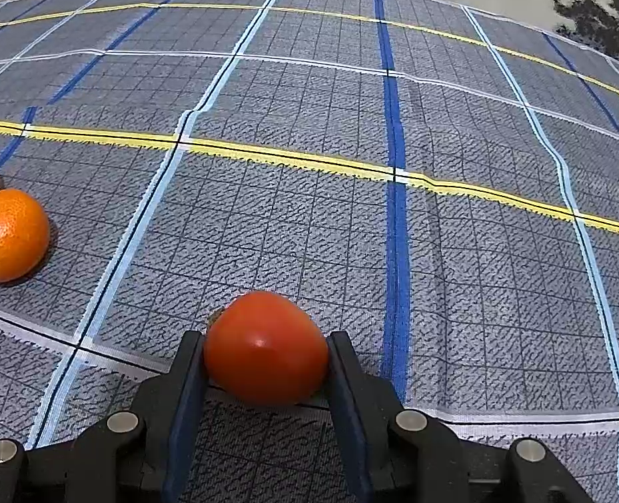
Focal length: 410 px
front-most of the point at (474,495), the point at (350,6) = the point at (474,495)
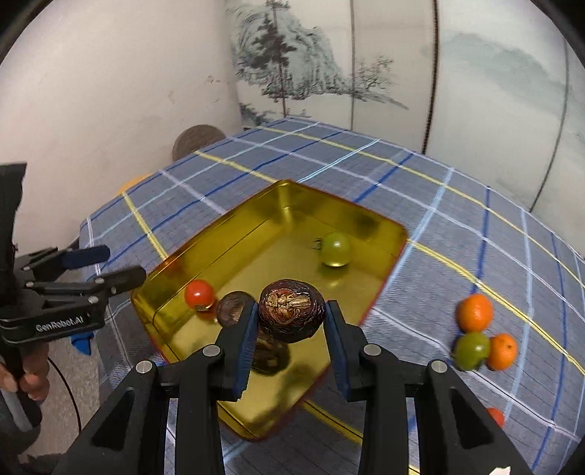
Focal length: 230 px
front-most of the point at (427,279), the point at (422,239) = the point at (427,279)
